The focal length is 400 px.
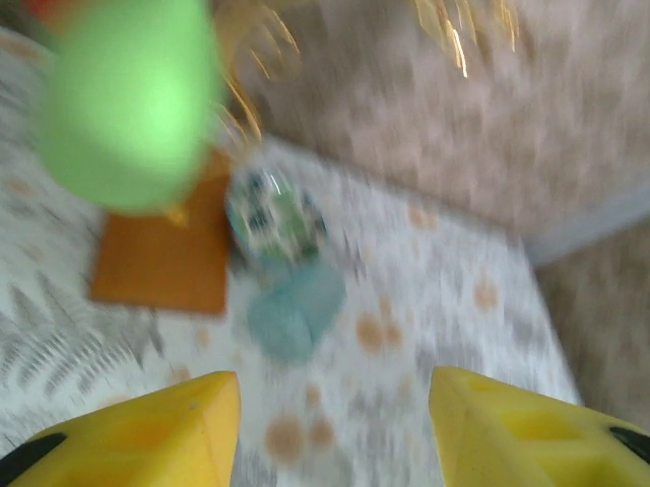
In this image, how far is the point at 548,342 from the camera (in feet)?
2.490

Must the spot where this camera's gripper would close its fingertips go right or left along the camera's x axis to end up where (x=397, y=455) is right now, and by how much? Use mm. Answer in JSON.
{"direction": "right", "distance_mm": 76}

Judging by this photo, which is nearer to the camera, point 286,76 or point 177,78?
point 177,78

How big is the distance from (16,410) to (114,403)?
62 millimetres

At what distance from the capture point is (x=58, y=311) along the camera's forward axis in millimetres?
322

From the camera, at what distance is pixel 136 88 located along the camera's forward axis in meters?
0.162

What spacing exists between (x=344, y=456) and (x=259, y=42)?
1.552 ft

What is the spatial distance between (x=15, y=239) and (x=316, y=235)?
0.938ft

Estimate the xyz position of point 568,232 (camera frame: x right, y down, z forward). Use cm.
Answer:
(51.0, -2.4, 83.4)

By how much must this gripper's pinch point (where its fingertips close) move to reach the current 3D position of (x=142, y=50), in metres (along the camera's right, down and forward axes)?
(-0.075, -0.111, 0.061)

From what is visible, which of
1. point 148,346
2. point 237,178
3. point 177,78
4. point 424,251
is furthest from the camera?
point 424,251

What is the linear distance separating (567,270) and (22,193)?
0.935 metres

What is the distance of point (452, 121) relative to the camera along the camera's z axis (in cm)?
58.7

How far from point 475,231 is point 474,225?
0.052ft

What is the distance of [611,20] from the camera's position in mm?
472

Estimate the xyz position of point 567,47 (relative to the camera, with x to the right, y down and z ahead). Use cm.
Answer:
(30.3, -25.0, 49.7)

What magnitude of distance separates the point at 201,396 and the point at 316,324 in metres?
0.301

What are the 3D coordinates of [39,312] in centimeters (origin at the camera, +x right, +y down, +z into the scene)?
(-23.3, 5.5, 31.4)

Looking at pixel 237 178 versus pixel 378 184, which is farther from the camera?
pixel 378 184

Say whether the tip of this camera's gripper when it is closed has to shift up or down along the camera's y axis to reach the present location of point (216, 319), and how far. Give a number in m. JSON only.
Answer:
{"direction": "down", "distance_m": 0.041}

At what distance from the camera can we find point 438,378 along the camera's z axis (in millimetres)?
87

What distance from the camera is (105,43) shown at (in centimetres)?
15.2

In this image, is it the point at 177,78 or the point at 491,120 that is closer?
the point at 177,78

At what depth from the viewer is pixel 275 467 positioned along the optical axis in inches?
14.27

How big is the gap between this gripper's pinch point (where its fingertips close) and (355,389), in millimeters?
385

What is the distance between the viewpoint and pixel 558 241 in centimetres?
85.0

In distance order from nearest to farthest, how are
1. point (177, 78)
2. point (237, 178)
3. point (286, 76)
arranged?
point (177, 78) < point (237, 178) < point (286, 76)
